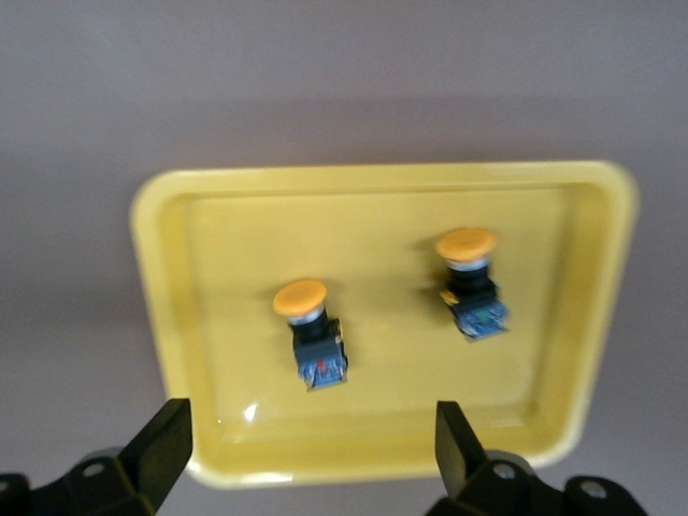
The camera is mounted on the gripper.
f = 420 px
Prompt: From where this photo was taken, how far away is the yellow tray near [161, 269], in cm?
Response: 29 cm.

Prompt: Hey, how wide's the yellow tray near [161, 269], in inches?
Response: roughly 13 in

